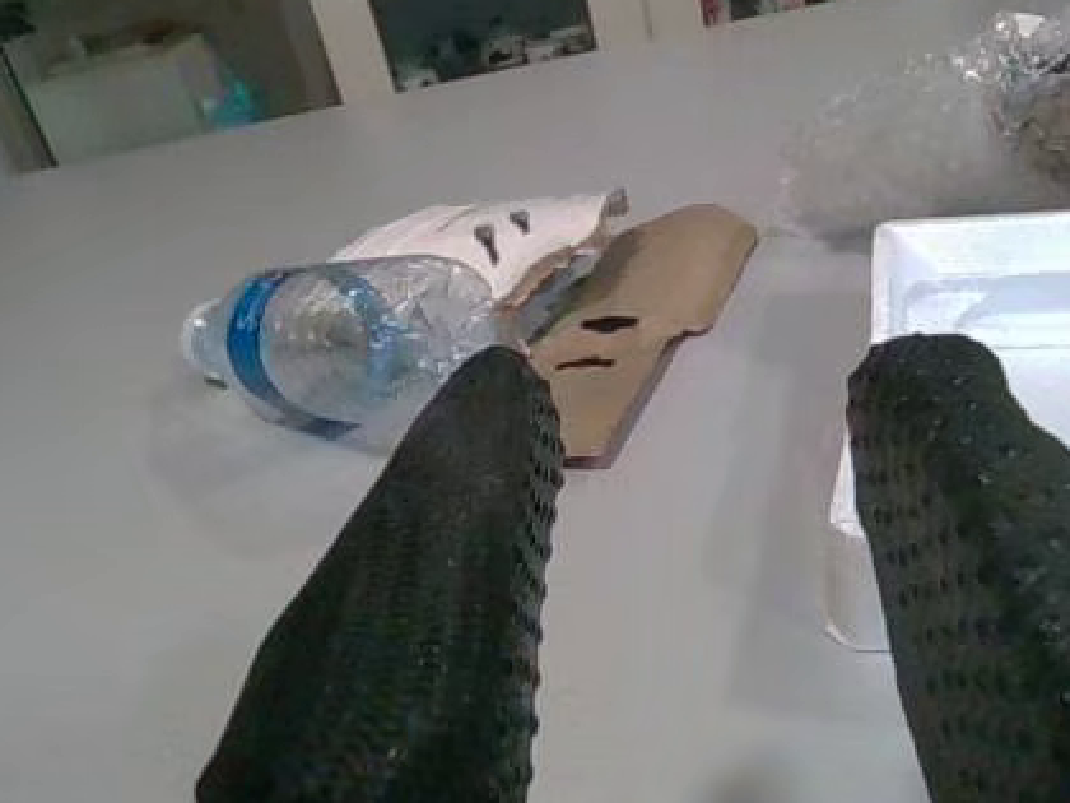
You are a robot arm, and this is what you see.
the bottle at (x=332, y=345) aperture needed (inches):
2.0
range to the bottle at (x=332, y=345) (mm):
325
